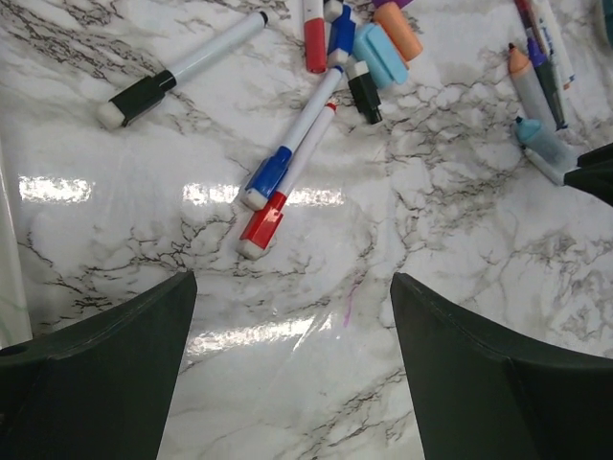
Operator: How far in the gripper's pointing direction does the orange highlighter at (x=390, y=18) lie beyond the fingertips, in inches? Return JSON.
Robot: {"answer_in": 7.6}
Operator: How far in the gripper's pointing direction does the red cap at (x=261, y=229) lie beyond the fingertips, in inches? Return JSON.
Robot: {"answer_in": 2.1}
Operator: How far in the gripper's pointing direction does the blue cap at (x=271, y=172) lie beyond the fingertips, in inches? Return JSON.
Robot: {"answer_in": 3.2}
